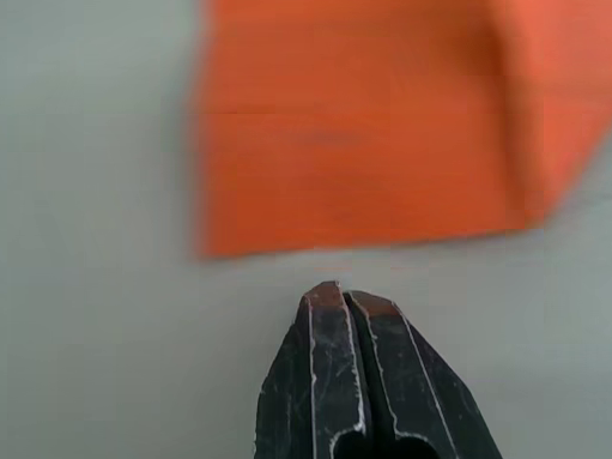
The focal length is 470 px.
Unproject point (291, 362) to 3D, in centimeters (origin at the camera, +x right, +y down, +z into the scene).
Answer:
(-0.2, 2.0, 6.8)

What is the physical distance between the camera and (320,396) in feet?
0.20

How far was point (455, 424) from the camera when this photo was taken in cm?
5.9

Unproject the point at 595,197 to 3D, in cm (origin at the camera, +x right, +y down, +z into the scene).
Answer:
(6.8, -0.8, 10.8)

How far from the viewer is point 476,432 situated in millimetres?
59

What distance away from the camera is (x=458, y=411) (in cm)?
6.1

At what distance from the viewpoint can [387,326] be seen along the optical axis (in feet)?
0.24

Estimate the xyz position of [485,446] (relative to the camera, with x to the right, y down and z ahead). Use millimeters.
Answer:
(23, 27, 57)

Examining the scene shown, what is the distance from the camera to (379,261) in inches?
4.24

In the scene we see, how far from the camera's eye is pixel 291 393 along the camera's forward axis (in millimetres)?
63

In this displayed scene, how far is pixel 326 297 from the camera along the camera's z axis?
3.15 inches

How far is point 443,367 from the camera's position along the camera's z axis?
6.8cm
